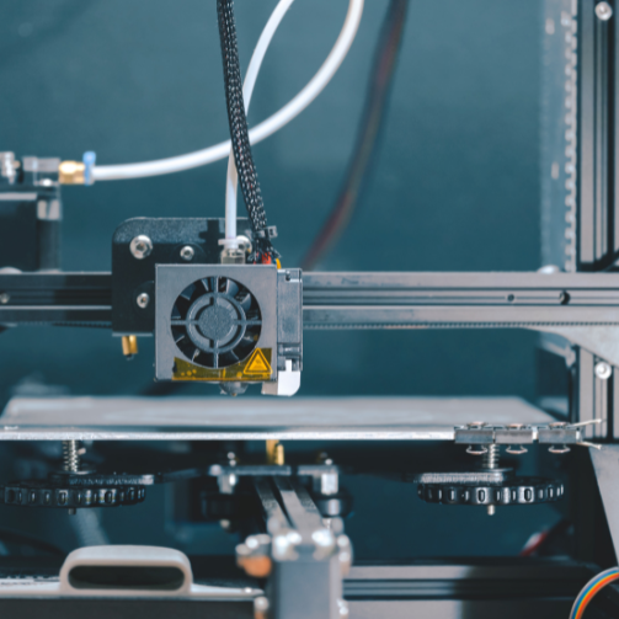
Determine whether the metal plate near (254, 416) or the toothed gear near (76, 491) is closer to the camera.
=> toothed gear
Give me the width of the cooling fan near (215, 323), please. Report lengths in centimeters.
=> 3.3
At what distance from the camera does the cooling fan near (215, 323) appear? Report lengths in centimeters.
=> 29.6
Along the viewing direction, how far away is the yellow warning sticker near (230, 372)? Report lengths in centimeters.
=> 30.2
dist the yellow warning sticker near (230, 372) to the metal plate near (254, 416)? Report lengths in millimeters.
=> 73
